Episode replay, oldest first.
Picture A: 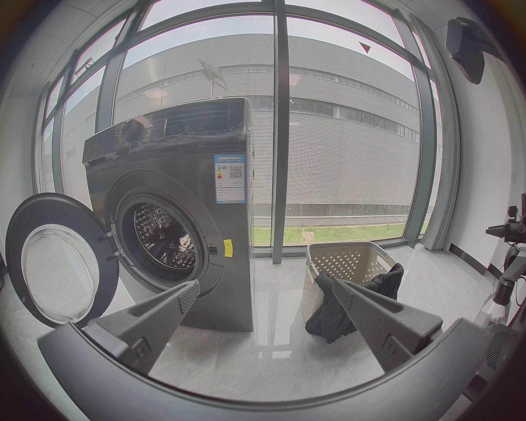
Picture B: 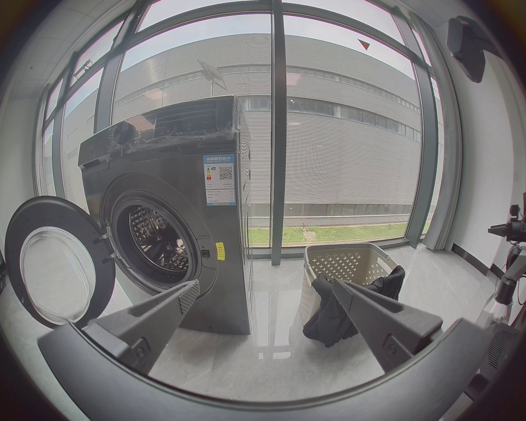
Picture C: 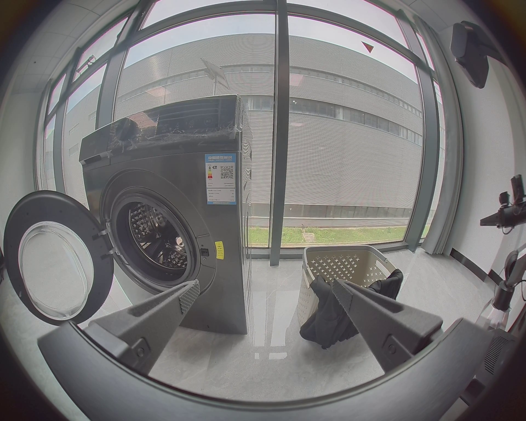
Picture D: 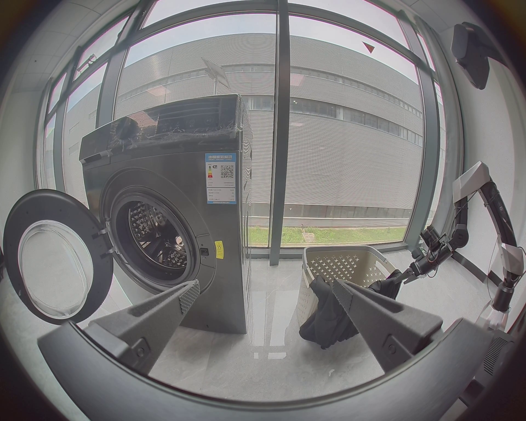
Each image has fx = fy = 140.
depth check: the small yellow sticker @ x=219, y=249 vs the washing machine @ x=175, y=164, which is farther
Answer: The small yellow sticker
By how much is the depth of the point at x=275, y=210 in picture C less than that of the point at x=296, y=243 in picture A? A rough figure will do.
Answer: 27 cm
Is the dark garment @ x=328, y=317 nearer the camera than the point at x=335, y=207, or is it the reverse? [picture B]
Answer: The dark garment @ x=328, y=317
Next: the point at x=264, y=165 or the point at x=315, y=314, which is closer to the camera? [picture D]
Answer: The point at x=315, y=314
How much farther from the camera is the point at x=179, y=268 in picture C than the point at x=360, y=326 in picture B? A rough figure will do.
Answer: 41 cm
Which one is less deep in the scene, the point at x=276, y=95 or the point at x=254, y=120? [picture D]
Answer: The point at x=276, y=95
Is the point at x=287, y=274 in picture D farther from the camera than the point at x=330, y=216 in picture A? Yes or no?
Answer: No
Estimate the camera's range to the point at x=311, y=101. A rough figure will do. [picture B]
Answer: 77 cm
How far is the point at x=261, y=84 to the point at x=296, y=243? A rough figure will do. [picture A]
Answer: 120 cm
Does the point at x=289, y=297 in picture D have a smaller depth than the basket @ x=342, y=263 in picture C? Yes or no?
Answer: No
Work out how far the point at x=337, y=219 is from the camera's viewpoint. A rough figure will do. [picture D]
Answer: 105 cm
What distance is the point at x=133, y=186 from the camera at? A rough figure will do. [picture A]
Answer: 31 cm
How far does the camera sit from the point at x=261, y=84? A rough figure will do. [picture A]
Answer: 75 cm
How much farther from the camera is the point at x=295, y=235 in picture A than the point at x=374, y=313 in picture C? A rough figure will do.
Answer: 106 cm
